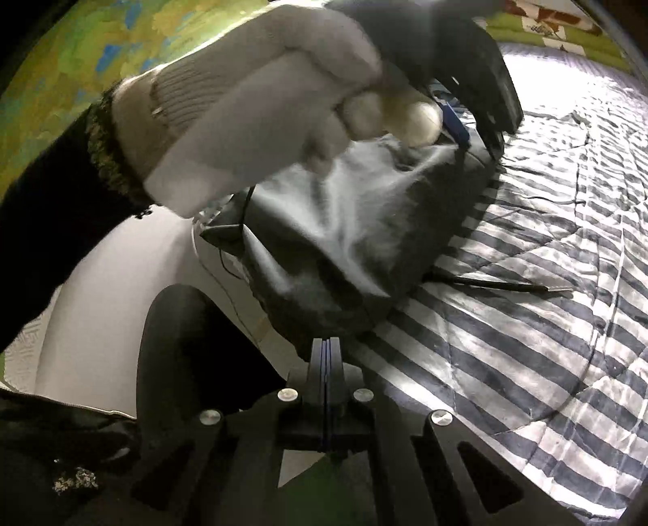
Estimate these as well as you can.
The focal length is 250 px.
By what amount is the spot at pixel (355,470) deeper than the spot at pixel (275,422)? Approx. 46 mm.
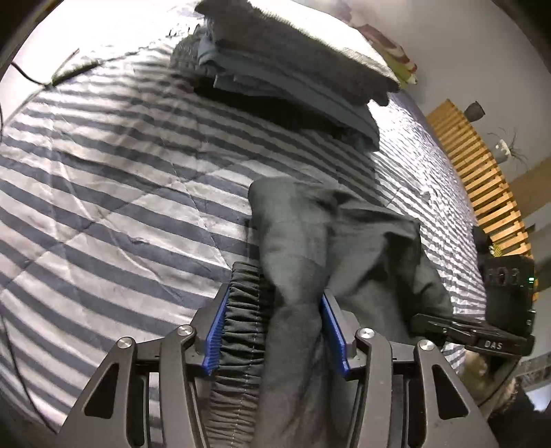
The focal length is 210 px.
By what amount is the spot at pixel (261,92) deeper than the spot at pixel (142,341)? Approx. 89 mm.
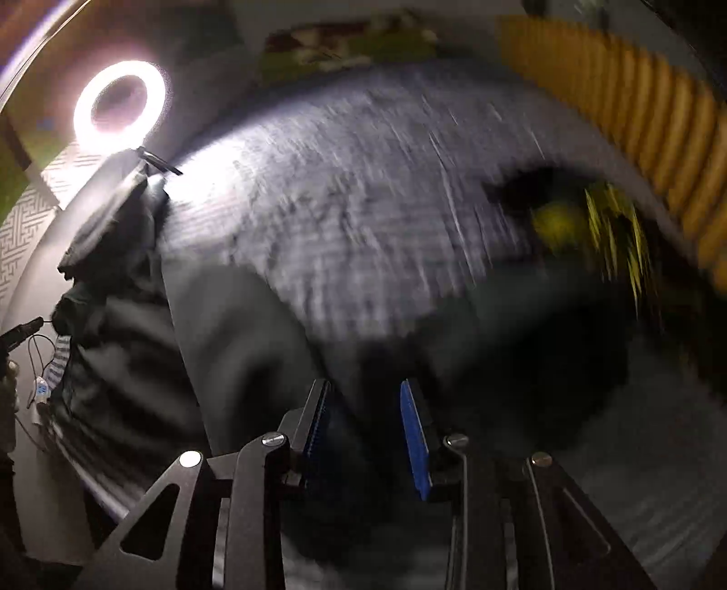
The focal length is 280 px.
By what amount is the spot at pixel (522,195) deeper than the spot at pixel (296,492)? Approx. 200 mm.
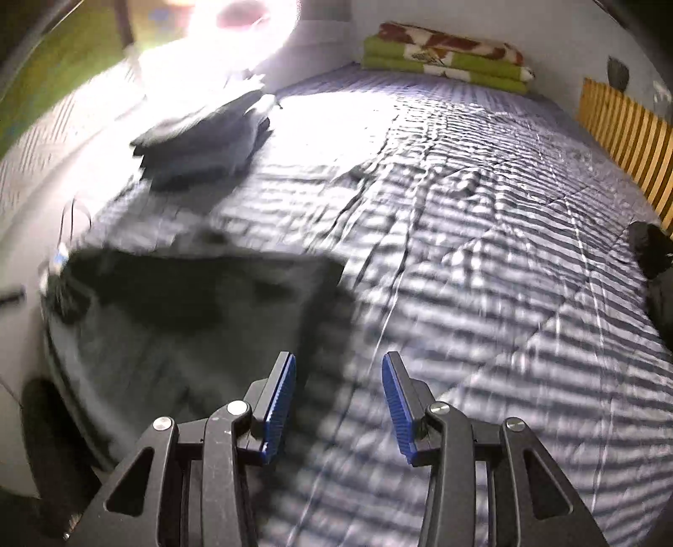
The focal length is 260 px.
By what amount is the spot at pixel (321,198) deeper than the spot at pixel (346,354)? Approx. 105 mm.
